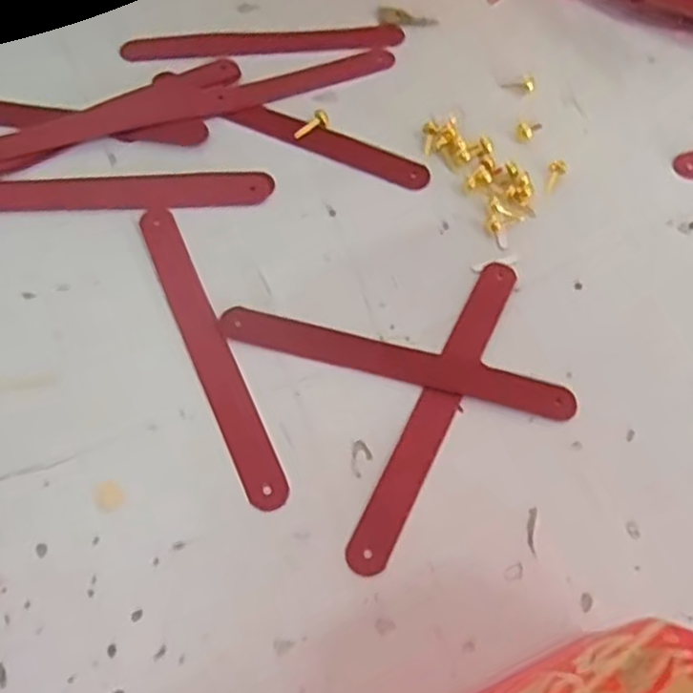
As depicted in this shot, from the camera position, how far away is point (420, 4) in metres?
0.36

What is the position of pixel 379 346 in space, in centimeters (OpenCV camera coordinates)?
(1.2, 0.0, 27.2)

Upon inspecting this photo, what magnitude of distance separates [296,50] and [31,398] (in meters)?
0.20

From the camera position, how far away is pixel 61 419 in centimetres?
25.6

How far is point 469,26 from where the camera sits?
1.168 feet

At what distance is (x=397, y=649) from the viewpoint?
0.732 feet

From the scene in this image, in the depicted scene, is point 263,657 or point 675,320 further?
point 675,320

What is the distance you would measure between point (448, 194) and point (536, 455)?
11.7 centimetres

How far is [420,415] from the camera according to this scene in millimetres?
259

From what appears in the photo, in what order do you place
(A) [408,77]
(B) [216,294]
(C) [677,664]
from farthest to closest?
1. (A) [408,77]
2. (B) [216,294]
3. (C) [677,664]

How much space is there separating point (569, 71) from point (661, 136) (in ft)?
0.17

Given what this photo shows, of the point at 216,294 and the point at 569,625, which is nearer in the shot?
the point at 569,625

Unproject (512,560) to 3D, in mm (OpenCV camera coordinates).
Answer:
(54, 70, 238)

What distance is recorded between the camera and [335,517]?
0.793ft

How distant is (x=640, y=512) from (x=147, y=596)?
0.16 meters

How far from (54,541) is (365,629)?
0.335 ft

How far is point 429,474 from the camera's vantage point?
0.817ft

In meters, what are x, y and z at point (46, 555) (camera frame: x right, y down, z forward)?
(-0.095, 0.066, 0.231)

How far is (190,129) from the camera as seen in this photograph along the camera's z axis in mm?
315

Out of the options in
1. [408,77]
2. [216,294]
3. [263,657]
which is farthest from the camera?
[408,77]

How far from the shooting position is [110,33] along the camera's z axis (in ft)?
1.13

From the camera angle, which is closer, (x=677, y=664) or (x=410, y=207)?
(x=677, y=664)

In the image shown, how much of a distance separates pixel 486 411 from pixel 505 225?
8.3cm
